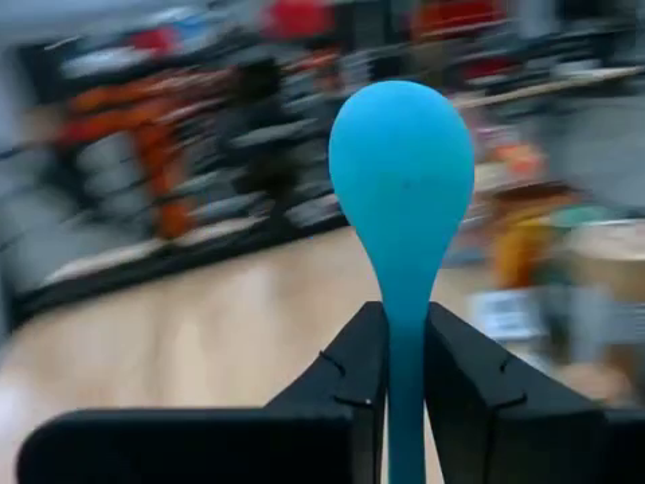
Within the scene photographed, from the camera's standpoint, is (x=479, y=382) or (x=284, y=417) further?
(x=479, y=382)

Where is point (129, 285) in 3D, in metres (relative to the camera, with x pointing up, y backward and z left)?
(-0.060, -0.614, 0.263)

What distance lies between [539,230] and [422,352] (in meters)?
0.314

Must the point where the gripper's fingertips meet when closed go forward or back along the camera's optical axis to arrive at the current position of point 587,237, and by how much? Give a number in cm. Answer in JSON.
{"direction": "forward", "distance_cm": 17.3}

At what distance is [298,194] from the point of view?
0.664 m

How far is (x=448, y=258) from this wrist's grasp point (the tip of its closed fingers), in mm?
420

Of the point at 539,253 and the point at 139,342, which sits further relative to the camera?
the point at 139,342

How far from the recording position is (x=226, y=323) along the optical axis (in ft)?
1.549

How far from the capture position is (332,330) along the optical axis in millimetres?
422

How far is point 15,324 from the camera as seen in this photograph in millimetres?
571

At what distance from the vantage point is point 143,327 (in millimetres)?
500

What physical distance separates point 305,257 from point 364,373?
522 mm

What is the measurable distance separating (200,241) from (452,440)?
62.1 cm

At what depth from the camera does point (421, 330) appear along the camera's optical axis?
0.297 feet

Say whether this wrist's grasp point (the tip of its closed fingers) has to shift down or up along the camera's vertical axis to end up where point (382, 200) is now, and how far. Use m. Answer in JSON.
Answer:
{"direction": "up", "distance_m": 0.029}

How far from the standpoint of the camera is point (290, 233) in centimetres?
65.7

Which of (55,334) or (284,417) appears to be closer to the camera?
(284,417)

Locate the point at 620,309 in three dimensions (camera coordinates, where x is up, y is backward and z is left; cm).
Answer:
(-4.3, -25.8, -19.1)

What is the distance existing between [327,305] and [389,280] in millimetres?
367

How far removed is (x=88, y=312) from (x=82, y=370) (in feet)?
0.446

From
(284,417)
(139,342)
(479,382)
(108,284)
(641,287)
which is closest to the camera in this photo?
(284,417)

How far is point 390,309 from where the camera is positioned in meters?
0.096

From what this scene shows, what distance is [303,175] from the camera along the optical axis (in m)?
0.652

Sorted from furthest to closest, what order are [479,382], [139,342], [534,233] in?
[139,342], [534,233], [479,382]

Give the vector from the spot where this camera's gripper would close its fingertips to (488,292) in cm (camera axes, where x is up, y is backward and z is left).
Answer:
(-3.1, -30.8, -14.6)

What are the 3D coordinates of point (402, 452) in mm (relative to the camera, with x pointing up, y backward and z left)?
(-45, -91, -17)

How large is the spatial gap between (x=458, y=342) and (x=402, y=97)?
59 mm
